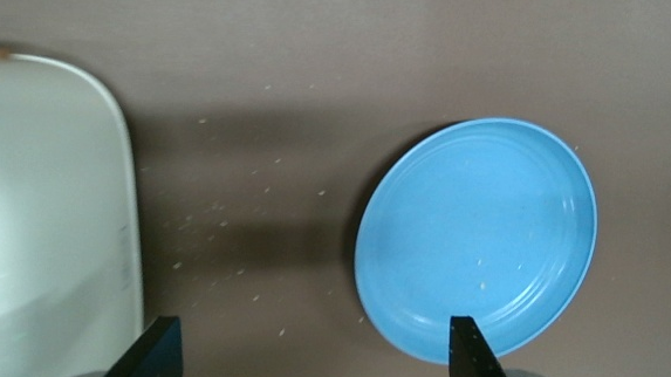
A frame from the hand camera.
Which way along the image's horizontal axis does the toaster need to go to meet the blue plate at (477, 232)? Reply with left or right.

right

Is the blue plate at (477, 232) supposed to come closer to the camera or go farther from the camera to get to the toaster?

closer

